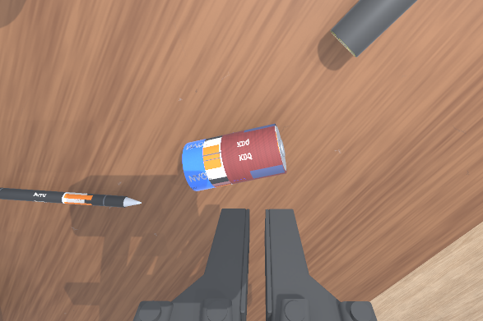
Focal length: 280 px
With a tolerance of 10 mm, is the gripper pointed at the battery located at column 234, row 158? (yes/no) No
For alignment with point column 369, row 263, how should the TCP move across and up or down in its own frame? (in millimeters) Right 101 mm / down 163 mm
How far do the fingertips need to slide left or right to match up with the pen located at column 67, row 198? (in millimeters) Left 148 mm
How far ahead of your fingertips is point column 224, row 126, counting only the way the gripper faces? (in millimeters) 100 mm
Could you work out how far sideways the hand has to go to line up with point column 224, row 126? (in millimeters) Left 24 mm
